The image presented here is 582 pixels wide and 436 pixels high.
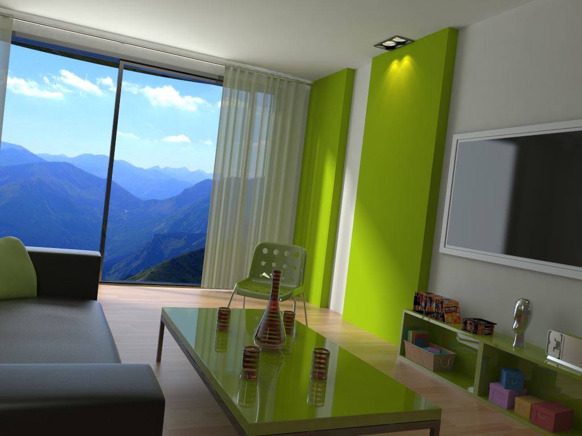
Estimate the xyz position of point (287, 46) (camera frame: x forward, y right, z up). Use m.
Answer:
(4.96, -0.04, 1.69)

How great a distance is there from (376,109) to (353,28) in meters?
0.87

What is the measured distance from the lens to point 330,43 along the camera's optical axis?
4.75 m

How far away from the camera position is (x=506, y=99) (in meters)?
3.54

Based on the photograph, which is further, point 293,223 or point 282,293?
point 293,223

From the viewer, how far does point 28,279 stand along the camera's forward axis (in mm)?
2904

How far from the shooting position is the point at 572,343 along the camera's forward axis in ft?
8.94

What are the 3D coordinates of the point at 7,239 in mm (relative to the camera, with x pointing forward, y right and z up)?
(2949, -1661, -125)

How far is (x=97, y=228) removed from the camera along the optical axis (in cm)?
1122

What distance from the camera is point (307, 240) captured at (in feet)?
19.5

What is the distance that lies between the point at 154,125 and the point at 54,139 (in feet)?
6.95

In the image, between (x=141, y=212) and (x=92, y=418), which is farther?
(x=141, y=212)

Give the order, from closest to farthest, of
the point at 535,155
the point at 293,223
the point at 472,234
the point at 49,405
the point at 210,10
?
the point at 49,405, the point at 535,155, the point at 472,234, the point at 210,10, the point at 293,223

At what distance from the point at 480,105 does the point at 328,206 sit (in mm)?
2187

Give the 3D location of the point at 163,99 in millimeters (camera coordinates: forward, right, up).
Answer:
(11537, -2908, 2712)

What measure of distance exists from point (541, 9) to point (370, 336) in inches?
112

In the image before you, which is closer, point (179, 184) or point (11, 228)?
point (11, 228)

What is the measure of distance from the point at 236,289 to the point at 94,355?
1707 mm

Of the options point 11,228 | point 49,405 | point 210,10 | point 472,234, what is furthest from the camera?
point 11,228

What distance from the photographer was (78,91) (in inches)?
427

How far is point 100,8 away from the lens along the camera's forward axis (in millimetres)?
4505

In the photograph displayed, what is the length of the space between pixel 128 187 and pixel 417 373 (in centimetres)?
926

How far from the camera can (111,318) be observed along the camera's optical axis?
13.4ft
